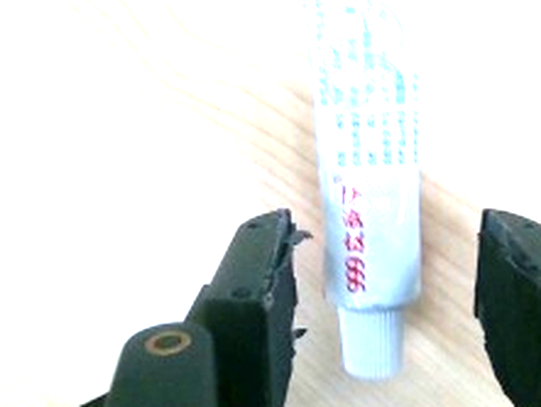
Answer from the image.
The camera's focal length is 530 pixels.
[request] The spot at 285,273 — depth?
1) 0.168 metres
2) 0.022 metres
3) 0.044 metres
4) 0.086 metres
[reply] 4)
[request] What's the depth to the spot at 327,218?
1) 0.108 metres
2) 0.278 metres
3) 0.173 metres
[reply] 1)
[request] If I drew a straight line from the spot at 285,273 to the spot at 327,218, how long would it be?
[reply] 0.026 metres
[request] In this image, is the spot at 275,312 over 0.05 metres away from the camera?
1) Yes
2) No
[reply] 1)
